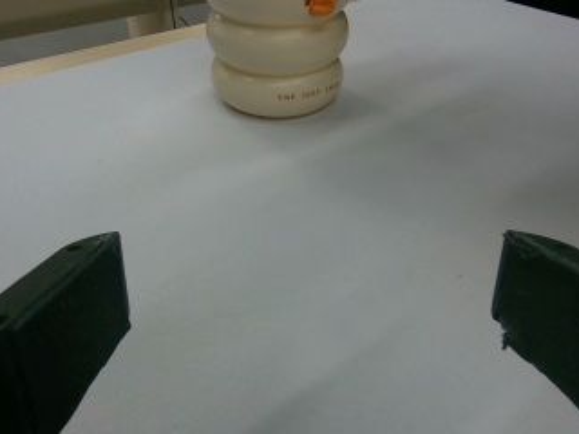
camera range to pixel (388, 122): 30 cm
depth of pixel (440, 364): 16 cm
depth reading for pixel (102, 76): 34 cm
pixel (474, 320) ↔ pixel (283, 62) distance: 19 cm
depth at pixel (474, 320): 18 cm
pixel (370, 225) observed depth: 22 cm
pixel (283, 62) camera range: 26 cm
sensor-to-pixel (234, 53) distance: 27 cm
